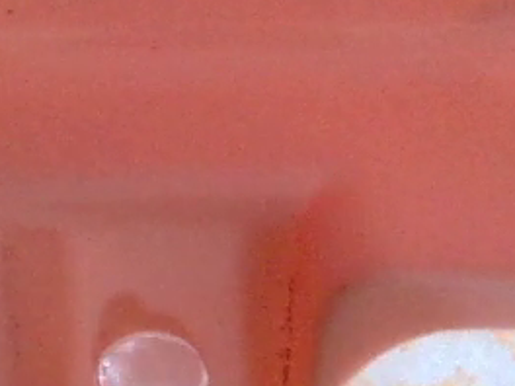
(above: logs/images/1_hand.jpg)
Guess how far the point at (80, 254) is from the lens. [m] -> 0.059 m
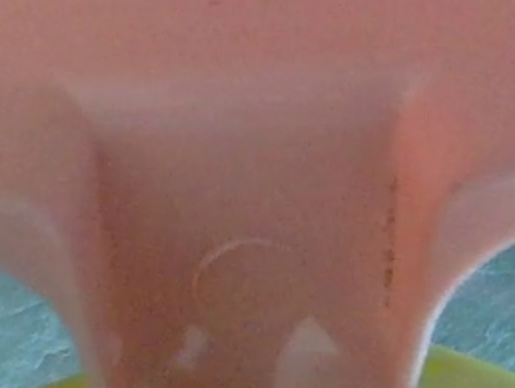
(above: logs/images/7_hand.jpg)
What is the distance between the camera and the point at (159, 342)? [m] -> 0.070 m
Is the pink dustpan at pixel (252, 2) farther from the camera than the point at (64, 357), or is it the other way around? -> The point at (64, 357)
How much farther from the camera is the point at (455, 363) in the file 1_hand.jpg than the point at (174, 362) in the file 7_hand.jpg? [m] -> 0.814 m
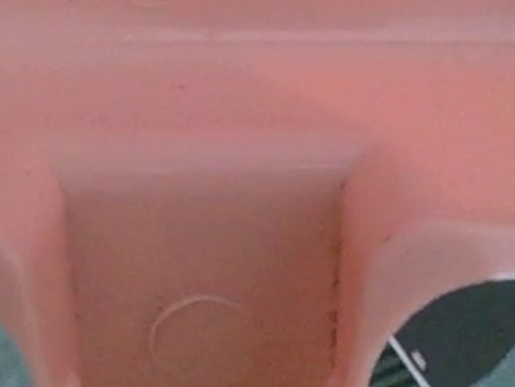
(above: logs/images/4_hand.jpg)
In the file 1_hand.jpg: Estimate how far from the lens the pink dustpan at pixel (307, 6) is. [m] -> 0.072 m
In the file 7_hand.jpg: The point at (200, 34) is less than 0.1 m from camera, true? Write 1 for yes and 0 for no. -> 1
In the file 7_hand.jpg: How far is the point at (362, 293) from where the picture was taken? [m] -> 0.067 m
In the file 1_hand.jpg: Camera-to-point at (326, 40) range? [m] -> 0.072 m
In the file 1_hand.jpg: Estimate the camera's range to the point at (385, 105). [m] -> 0.068 m
